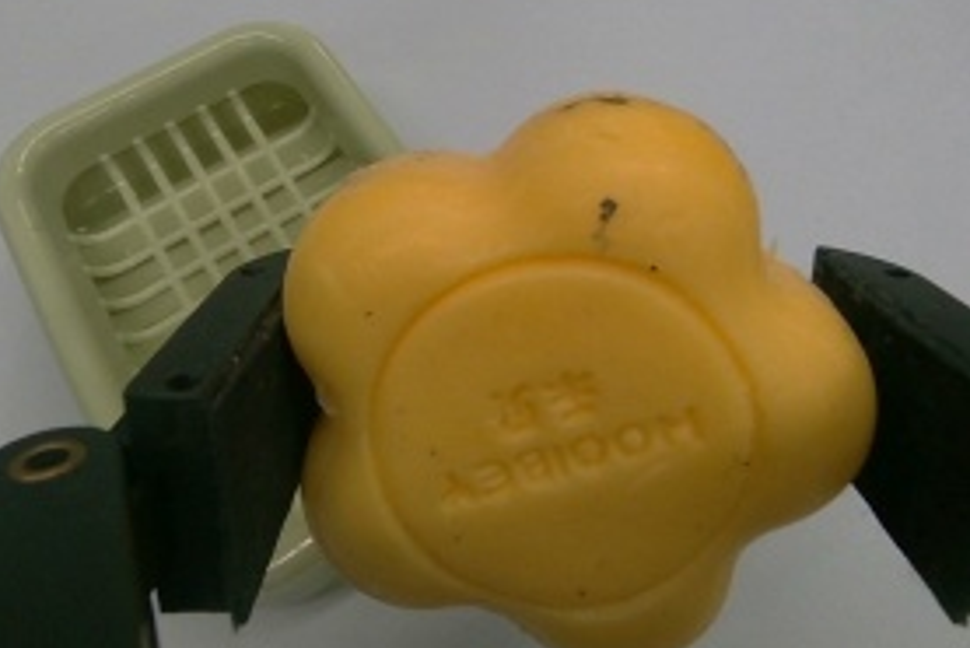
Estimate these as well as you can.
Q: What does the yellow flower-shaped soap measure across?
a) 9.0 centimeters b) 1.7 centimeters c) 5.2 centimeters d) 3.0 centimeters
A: c
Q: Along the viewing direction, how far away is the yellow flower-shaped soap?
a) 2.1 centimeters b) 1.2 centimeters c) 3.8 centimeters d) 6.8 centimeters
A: d
